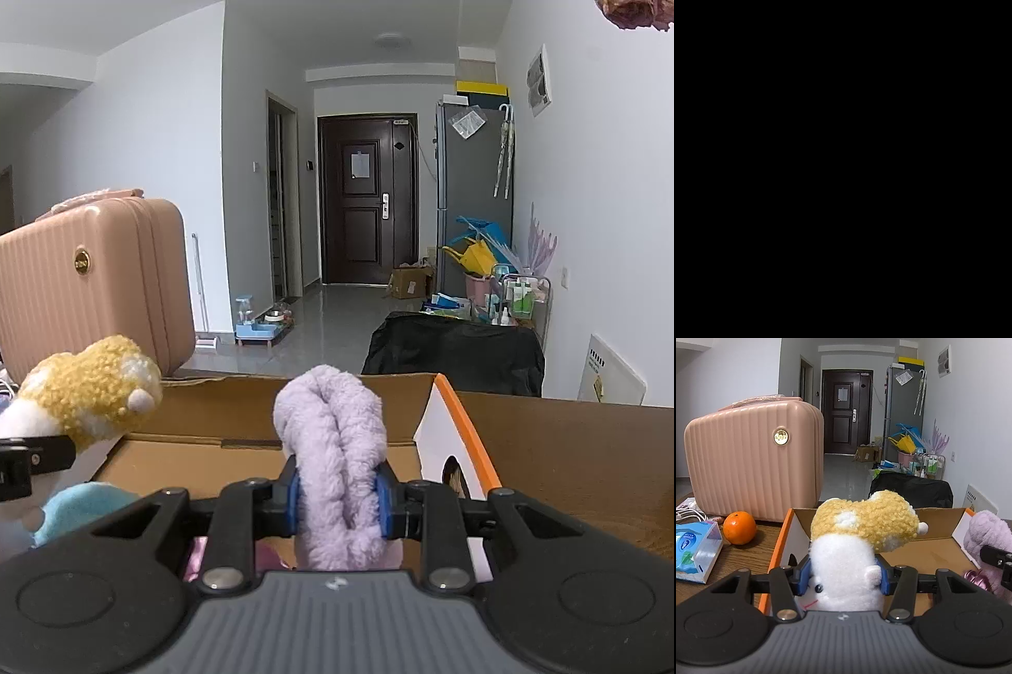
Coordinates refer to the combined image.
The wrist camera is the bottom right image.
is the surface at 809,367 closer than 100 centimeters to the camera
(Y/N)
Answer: N
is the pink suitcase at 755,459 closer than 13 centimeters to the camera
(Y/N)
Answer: N
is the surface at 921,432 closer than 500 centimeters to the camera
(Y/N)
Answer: Y
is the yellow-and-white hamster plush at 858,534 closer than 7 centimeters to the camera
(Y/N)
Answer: N
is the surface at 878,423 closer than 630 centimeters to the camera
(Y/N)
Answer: Y
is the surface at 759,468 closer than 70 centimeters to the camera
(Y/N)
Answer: Y
